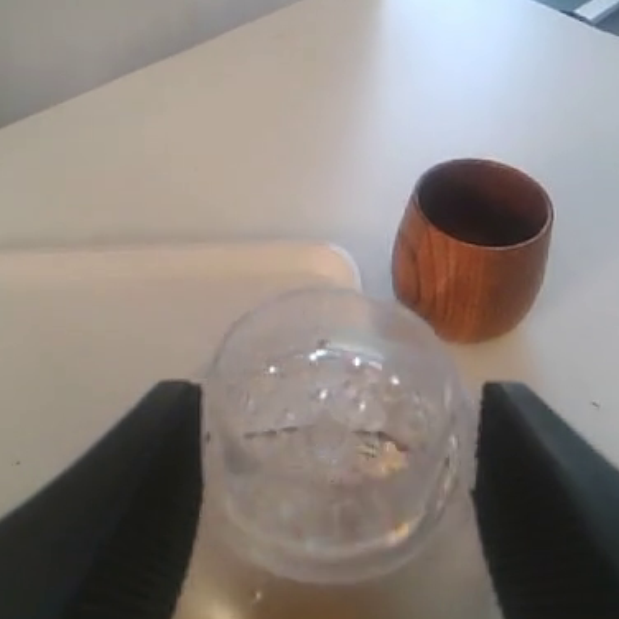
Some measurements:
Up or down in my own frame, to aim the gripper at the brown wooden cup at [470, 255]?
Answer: down
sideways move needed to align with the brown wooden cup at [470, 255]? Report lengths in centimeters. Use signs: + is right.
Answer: 6.3
